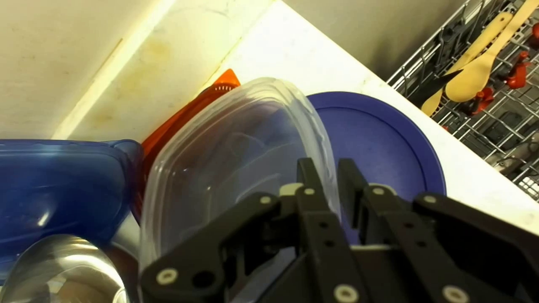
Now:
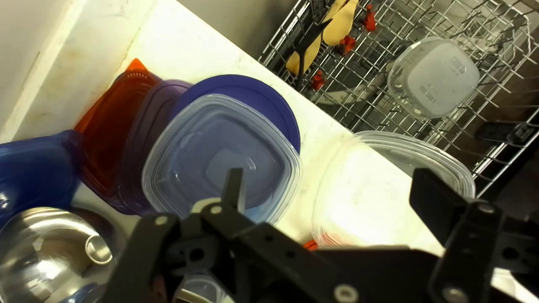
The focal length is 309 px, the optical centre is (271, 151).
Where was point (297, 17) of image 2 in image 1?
[422, 58]
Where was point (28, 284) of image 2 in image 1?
out of view
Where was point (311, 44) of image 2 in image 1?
[430, 97]
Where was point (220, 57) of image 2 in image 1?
[338, 76]
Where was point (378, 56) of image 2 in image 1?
[523, 121]
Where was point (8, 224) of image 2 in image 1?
[31, 249]
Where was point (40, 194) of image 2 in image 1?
[78, 218]
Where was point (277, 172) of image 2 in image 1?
hidden
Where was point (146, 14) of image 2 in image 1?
[253, 21]
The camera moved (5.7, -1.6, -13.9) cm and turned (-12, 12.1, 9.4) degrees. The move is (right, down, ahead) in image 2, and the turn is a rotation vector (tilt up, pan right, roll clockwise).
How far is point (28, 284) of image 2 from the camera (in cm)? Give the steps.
Same point in image 1: out of view, so can't triangulate
Depth ≈ 43.8 cm
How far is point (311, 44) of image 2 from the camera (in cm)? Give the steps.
Same point in image 1: (430, 97)
Lens distortion: small
Without the rotation = (430, 97) rotated by (12, -12.1, -9.4) degrees = (346, 14)
Disparity in x = 346 - 311 = 35 px
Pixels from centre = 346 - 271 = 75 px
Depth = (focal length * move right - pixels from centre * move ahead) / disparity = (309 * 5.7 - 75 * (-13.9)) / 35 = (1761.3 - (-1042.5)) / 35 = 2803.8 / 35 = 80.1 cm
